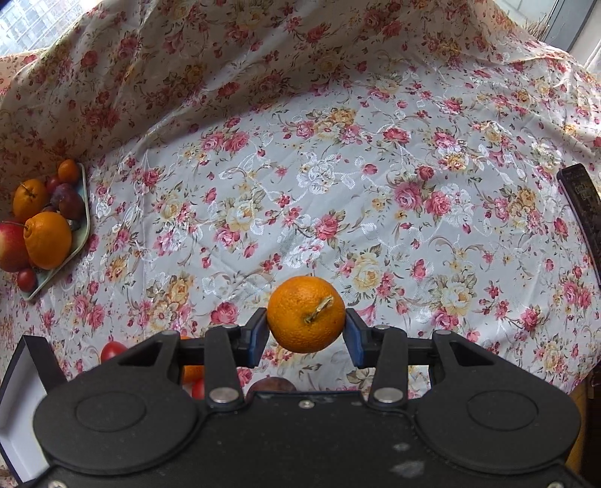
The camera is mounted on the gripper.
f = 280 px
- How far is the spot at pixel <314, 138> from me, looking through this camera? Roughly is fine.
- 27 cm
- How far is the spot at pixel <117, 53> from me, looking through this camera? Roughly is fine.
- 19 cm
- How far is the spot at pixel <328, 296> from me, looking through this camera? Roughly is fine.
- 12 cm
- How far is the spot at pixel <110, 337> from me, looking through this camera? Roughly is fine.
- 22 cm
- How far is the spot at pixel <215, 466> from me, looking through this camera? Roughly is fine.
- 4 cm
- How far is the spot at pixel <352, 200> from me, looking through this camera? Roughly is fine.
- 24 cm
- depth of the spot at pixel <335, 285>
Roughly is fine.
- 22 cm
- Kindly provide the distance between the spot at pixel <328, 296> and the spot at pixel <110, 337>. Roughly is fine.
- 24 cm
